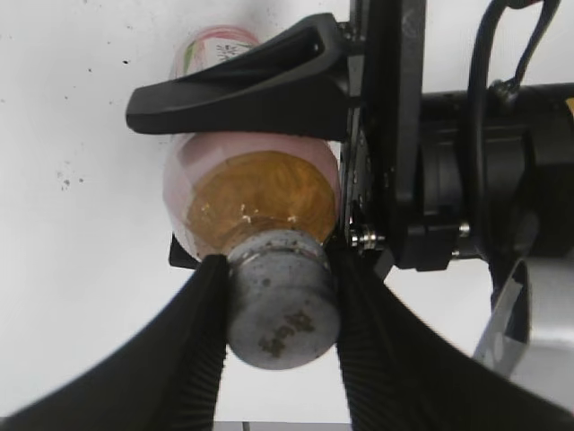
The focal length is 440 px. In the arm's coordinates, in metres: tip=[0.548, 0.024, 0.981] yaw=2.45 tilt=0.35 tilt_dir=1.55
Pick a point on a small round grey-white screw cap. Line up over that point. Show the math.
Small round grey-white screw cap: at (280, 310)
Going straight down, the gripper lands at: (285, 291)
Gap right in the image ≈ -0.005 m
Gap up in the image ≈ 0.013 m, after correcting for the viewing angle (in raw pixels, the point is below the landing spot)
Image right, in the arm's axes = (cos(yaw), sin(yaw)) = (cos(2.45), sin(2.45)) = (-0.770, 0.638)
Image up, in the arm's axes = (-sin(yaw), cos(yaw)) = (-0.638, -0.770)
Move = gap right · image right + gap up · image up = -0.005 · (-0.770, 0.638) + 0.013 · (-0.638, -0.770) = (-0.004, -0.013) m
New position = tip + move = (0.548, 0.024) + (-0.004, -0.013) = (0.544, 0.011) m
Length of the move = √((-0.004)² + (-0.013)²) = 0.014 m
Lined up to begin with (within 0.02 m)? 0.014 < 0.02, so yes
